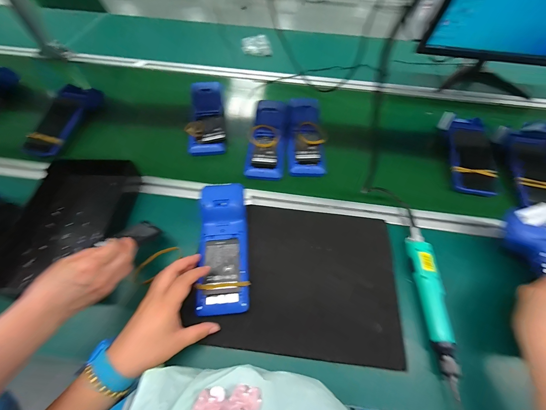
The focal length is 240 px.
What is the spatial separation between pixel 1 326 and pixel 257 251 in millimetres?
344

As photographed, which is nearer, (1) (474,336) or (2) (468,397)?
(2) (468,397)

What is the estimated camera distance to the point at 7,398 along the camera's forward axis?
35.3cm

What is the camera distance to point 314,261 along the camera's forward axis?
49.5 cm

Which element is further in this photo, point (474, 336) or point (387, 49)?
point (387, 49)

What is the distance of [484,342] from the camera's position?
0.415m

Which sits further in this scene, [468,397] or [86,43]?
[86,43]

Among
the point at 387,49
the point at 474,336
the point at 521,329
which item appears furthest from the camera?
the point at 387,49

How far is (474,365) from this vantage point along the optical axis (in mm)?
408

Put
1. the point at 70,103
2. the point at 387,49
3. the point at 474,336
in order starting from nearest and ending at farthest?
the point at 474,336, the point at 70,103, the point at 387,49

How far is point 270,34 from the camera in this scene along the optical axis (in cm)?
80.7

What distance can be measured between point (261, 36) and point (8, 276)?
0.891 metres

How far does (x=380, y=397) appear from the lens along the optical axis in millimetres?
343

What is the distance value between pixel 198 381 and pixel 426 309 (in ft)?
1.156

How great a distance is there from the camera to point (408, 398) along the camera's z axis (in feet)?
1.130

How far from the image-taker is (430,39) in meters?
0.663

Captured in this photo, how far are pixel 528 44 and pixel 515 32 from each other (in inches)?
2.18

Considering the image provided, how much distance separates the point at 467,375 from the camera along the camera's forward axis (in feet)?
1.334

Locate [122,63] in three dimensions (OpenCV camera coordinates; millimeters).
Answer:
(-460, -433, 750)

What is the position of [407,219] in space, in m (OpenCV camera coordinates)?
(0.262, 0.029, 0.476)

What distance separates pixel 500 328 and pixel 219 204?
0.516 meters

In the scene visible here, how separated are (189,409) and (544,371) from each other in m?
0.413

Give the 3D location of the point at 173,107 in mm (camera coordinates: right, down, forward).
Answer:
(-407, -399, 1004)
